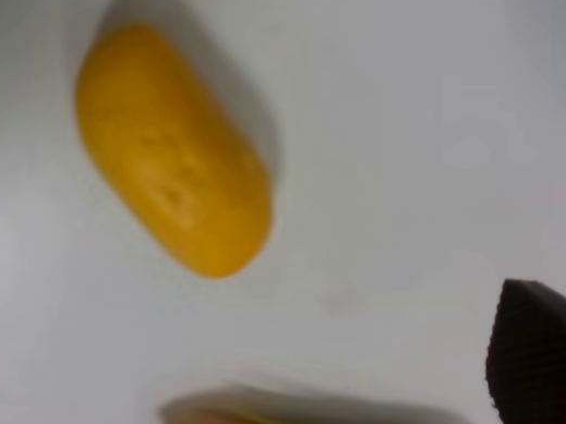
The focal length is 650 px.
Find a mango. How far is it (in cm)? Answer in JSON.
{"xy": [163, 141], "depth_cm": 24.3}
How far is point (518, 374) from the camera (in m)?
0.11
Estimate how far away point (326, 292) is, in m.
0.33
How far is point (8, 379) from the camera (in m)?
0.33
